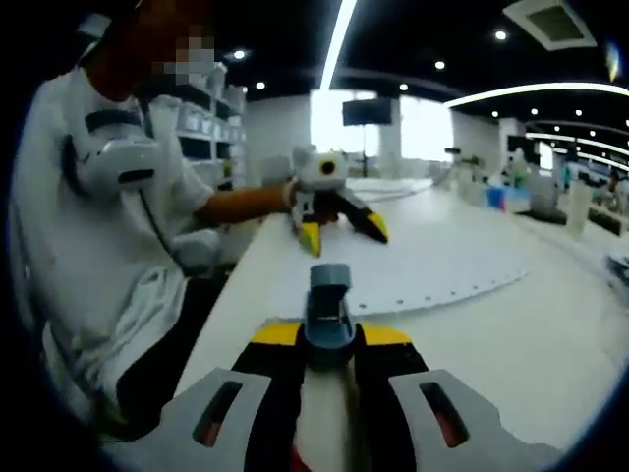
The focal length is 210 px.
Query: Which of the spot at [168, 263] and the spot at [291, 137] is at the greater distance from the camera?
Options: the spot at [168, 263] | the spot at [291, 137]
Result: the spot at [291, 137]
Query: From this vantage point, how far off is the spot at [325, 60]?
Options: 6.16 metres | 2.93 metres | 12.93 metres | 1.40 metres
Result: 2.93 metres
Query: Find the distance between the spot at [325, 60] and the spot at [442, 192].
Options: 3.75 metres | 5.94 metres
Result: 3.75 metres
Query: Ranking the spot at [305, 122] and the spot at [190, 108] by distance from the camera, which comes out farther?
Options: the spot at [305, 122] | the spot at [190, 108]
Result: the spot at [305, 122]
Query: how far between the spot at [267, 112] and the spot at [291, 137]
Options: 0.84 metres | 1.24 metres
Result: 0.84 metres
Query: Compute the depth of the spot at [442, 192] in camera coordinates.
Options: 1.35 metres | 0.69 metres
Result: 0.69 metres
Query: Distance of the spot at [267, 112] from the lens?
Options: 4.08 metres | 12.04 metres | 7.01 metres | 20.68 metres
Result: 4.08 metres
